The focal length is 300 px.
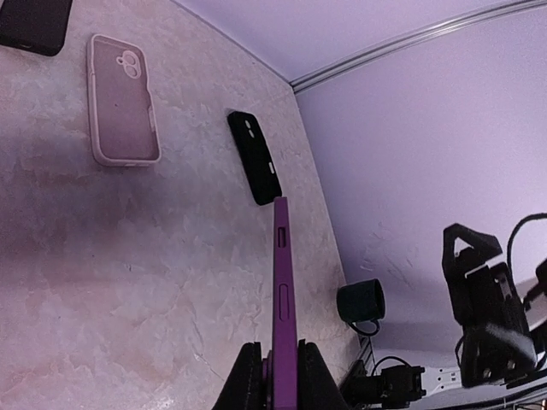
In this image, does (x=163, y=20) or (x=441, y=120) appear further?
(x=441, y=120)

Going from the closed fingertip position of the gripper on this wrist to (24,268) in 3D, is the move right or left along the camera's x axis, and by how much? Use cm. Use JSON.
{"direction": "left", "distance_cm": 17.4}

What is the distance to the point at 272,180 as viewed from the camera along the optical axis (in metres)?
0.496

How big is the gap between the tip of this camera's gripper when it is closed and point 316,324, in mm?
444

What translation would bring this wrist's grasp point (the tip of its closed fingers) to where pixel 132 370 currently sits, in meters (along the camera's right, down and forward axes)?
(-0.117, 0.084, 0.108)

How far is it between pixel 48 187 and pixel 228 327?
234 millimetres

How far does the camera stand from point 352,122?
77.6cm

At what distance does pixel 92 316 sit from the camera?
0.627ft

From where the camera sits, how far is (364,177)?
75.7 cm

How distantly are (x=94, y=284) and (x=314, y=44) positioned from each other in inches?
27.29

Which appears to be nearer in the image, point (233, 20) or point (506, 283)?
point (506, 283)

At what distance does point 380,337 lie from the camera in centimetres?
71.6

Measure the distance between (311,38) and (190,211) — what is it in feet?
1.779

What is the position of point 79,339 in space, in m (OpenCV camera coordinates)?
(-0.143, 0.098, 0.175)

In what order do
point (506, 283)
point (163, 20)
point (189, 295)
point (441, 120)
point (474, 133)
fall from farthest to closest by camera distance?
1. point (441, 120)
2. point (474, 133)
3. point (163, 20)
4. point (189, 295)
5. point (506, 283)

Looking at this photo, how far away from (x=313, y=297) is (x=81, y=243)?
41.1 centimetres

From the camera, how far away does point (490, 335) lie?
17.9 centimetres

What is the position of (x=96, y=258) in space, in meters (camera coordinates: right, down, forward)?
(-0.143, 0.042, 0.210)

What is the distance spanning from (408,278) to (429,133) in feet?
1.200

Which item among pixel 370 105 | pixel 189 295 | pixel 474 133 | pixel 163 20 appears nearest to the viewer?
pixel 189 295

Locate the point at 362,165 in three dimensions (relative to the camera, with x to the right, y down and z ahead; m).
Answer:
(0.230, -0.105, 0.761)

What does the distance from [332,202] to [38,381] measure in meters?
0.744

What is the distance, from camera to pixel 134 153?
0.893 ft

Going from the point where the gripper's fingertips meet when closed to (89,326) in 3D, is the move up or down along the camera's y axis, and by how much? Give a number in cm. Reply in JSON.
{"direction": "down", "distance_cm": 4.1}

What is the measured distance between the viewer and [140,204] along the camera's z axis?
26.6 cm

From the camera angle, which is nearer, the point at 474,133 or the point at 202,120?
the point at 202,120

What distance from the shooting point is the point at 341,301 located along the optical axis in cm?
60.6
